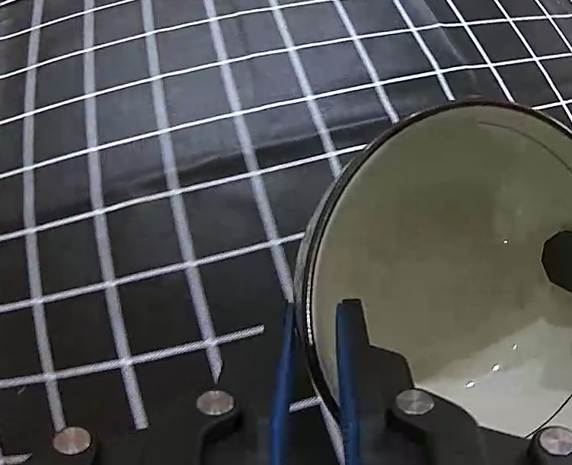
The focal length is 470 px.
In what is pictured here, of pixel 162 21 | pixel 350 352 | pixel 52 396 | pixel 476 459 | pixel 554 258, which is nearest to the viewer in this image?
pixel 476 459

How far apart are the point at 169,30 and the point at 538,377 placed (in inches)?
12.89

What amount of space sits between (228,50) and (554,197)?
0.836 ft

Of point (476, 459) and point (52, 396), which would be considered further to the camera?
point (52, 396)

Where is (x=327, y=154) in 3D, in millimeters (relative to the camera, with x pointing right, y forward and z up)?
(26, 291, 49)

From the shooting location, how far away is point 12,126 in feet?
0.957

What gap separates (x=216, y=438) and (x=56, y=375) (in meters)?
0.208

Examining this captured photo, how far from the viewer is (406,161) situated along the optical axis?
132 mm

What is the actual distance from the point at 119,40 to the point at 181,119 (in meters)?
0.095

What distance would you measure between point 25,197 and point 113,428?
0.156 m

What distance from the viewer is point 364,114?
0.991 feet

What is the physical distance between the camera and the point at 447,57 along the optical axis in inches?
12.74

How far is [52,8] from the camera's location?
0.333 meters

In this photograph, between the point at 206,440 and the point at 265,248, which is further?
the point at 265,248

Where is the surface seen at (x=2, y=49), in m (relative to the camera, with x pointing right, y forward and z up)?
(-0.241, 0.317, 0.146)

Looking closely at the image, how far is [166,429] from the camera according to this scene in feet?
0.239

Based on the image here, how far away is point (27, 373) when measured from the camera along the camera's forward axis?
23.6cm

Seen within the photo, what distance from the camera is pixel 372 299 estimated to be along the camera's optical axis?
0.149 metres

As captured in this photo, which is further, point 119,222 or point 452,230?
point 119,222

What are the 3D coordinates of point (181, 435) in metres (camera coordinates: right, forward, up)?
(-0.018, 0.072, -0.034)

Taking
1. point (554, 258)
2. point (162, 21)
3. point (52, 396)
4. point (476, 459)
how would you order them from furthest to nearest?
1. point (162, 21)
2. point (52, 396)
3. point (554, 258)
4. point (476, 459)

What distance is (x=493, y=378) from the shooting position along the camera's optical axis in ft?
0.484

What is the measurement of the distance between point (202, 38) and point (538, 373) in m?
0.305
